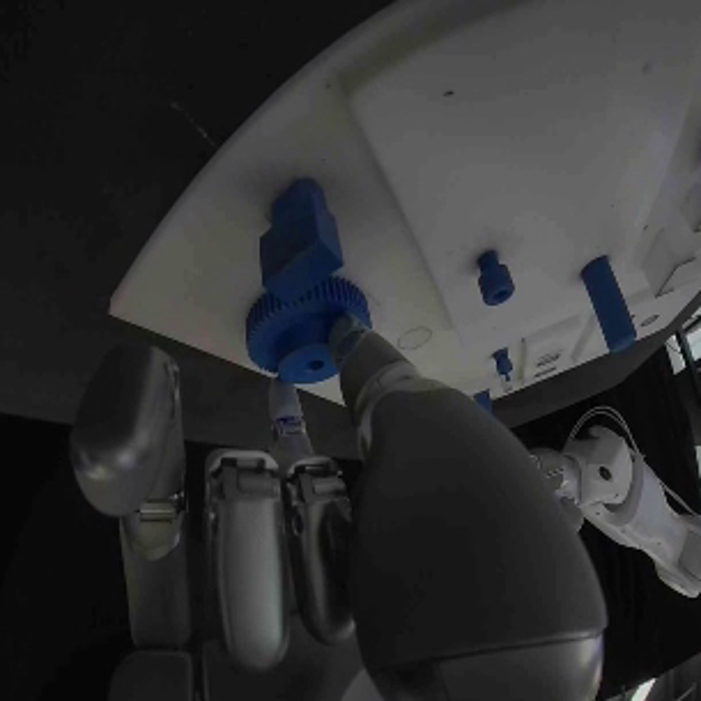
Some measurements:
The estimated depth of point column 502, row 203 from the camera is 94 millimeters.
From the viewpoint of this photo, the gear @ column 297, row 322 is 136 millimeters away.
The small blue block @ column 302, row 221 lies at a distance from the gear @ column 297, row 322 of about 57 millimeters.
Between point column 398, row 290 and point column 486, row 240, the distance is 51 millimeters.
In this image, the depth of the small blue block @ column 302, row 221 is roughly 84 millimeters.
